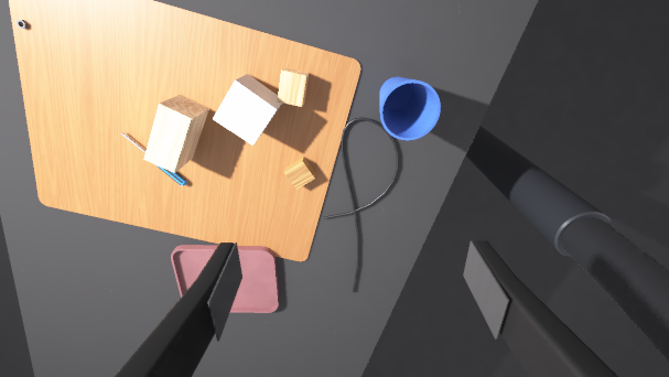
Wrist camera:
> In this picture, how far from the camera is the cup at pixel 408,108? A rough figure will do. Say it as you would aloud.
Forty-five centimetres.
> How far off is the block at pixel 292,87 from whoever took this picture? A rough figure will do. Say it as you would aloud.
Forty-three centimetres.
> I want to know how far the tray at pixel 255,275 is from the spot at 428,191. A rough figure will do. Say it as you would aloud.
Thirty-four centimetres.
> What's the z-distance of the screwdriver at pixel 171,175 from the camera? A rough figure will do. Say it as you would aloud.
Fifty-one centimetres.
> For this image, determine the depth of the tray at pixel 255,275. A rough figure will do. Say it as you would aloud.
Sixty centimetres.
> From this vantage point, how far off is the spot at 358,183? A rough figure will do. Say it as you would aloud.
Fifty-two centimetres.
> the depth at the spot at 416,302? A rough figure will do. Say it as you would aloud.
One hundred seventy-eight centimetres.
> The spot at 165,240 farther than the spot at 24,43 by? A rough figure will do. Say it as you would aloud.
Fourteen centimetres.
